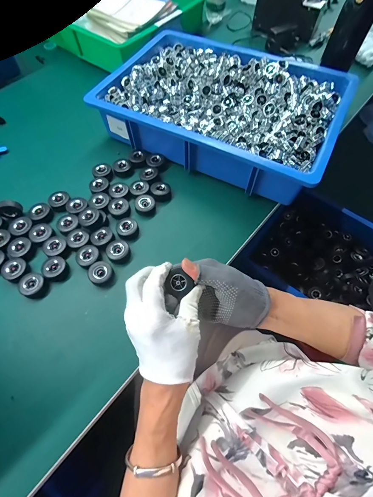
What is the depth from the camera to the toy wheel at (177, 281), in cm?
32.6
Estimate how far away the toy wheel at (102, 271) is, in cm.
41.1
